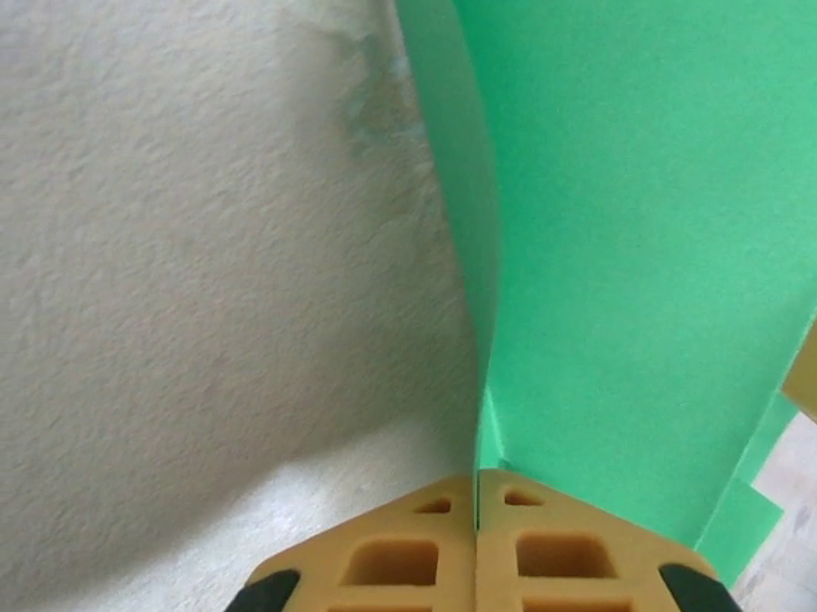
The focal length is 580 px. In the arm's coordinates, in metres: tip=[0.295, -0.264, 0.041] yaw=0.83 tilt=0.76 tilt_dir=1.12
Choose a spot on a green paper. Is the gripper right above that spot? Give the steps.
Green paper: pixel (669, 128)
Spot straight below the gripper: (388, 440)
Offset right in the picture ~ 0.036 m
Offset up in the picture ~ 0.059 m
Picture right, in the arm's axes = (cos(yaw), sin(yaw)) = (cos(0.83), sin(0.83)) = (0.675, 0.738)
Picture up, in the arm's axes = (-sin(yaw), cos(yaw)) = (-0.738, 0.675)
Move = offset right * picture right + offset up * picture up = 0.036 * (0.675, 0.738) + 0.059 * (-0.738, 0.675) = (-0.019, 0.066) m
Goal = tip + move = (0.295, -0.264) + (-0.019, 0.066) = (0.276, -0.198) m
Length of the move = sqrt((-0.019)**2 + 0.066**2) = 0.069 m
Lined up (within 0.02 m)? 0.069 >= 0.02, so no
